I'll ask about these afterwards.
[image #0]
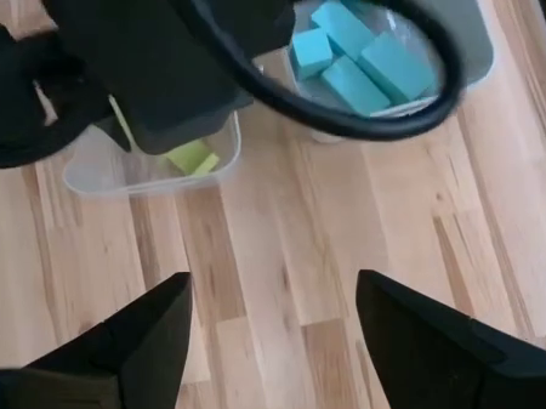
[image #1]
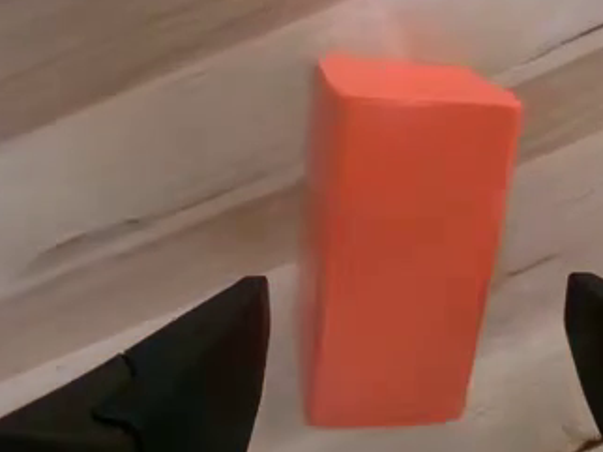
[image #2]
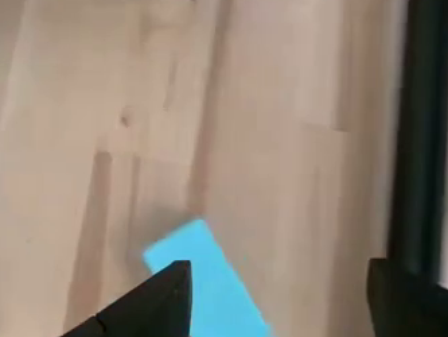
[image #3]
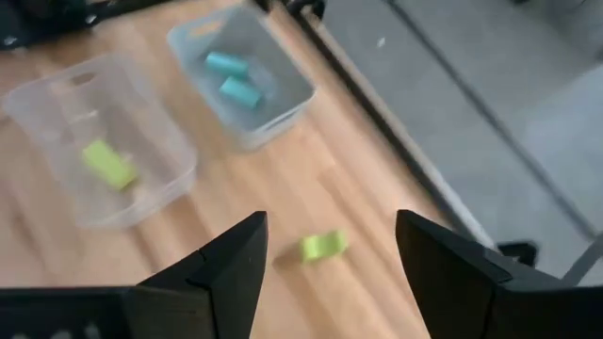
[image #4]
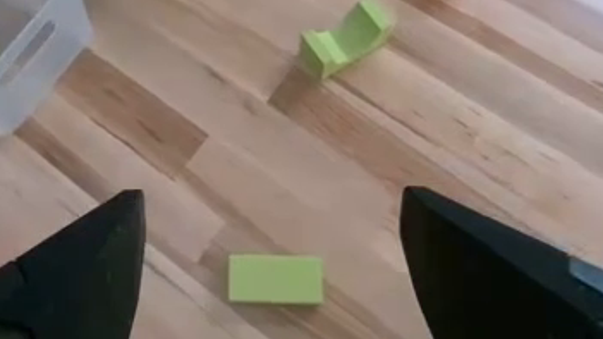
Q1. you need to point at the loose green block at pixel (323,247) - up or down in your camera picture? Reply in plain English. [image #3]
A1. Shift down, then it points at the loose green block at pixel (323,247).

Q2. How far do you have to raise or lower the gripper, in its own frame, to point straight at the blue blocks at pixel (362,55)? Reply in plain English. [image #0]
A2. 2.7 inches up relative to the gripper axis.

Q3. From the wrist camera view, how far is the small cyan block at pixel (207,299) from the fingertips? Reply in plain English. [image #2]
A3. The fingertips are 3.2 inches from the small cyan block at pixel (207,299).

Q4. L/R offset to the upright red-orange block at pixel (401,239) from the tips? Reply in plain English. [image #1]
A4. About 0.2 inches left.

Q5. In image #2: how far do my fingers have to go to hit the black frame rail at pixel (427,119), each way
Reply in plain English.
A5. Move the gripper 3.1 inches right, 0.7 inches up and 4.6 inches forward.

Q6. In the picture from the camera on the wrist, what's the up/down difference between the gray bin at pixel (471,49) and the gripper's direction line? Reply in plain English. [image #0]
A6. I'd say 2.9 inches up.

